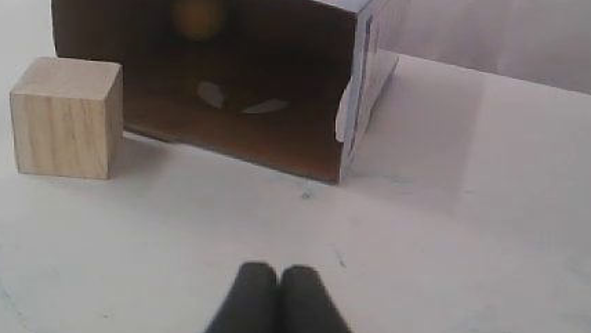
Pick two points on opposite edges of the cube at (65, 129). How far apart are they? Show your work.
Actual span ≈ 8.1 cm
Edges: (62, 175), (70, 60)
Span in pixels = √((70 − 62)² + (175 − 60)²) = 115 px
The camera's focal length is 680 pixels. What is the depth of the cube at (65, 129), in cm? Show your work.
Distance = focal length × actual span ÷ span in pixels = 680 × 8.1 ÷ 115 = 47.9 cm
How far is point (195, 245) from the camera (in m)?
0.415
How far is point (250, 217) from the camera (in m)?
0.446
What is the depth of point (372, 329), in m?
0.371
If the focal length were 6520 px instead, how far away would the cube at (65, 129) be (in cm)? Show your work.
Distance = focal length × actual span ÷ span in pixels = 6520 × 8.1 ÷ 115 = 459.2 cm
